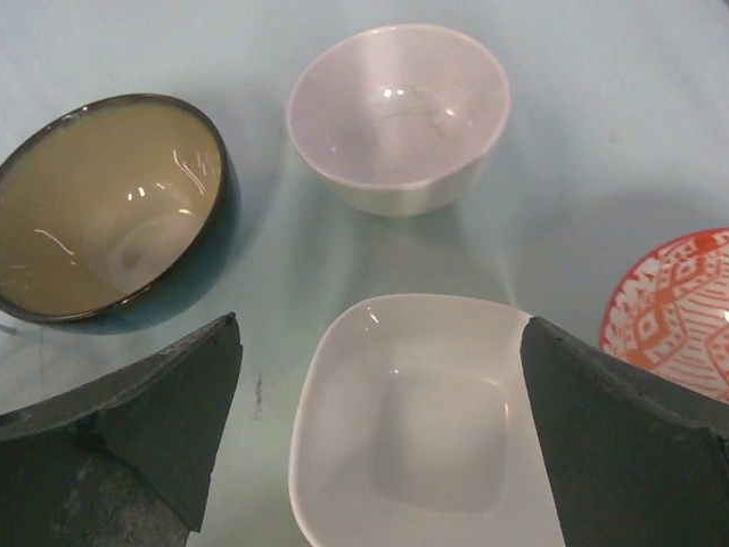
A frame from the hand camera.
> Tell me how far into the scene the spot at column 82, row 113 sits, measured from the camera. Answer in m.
0.255 meters from the camera.
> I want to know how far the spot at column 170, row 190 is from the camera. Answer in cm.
That's 27.3 centimeters.
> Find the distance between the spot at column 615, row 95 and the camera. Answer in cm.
Estimated at 29.0 centimeters.
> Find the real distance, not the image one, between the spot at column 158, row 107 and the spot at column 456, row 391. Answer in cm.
It's about 20.1 centimeters.
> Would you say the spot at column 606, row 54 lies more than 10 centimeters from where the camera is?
Yep.
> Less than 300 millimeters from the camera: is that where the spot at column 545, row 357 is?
Yep.
